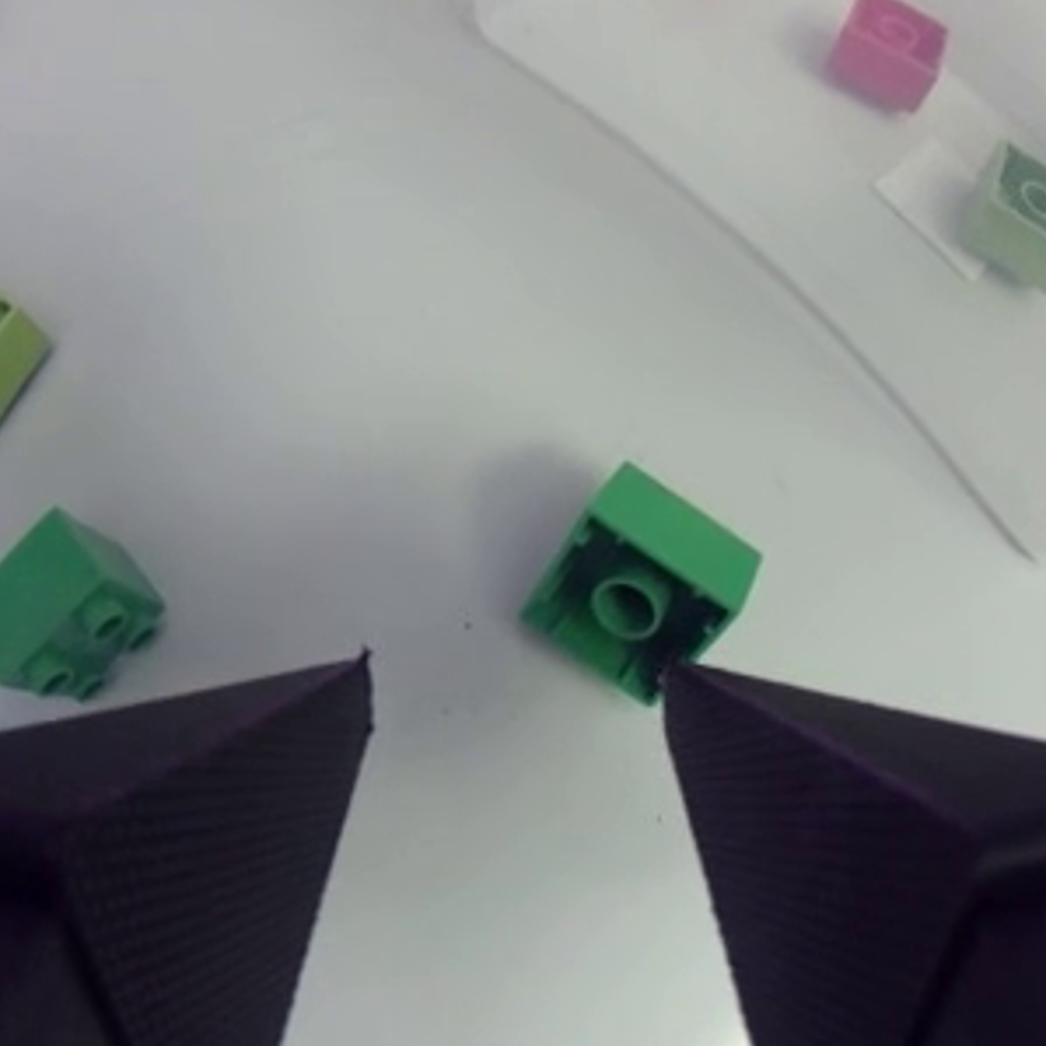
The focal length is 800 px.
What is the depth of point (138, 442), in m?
0.169
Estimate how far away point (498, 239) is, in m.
0.191
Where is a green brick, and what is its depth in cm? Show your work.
Location: (648, 578)
Edges: (570, 537), (714, 637)
Apparent span = √((714 - 570)² + (637 - 537)²) = 175 px
Real span ≈ 3.2 cm
Depth = focal length · real span / apparent span = 800 · 3.2 / 175 = 14.6 cm
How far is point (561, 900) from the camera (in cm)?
14.3
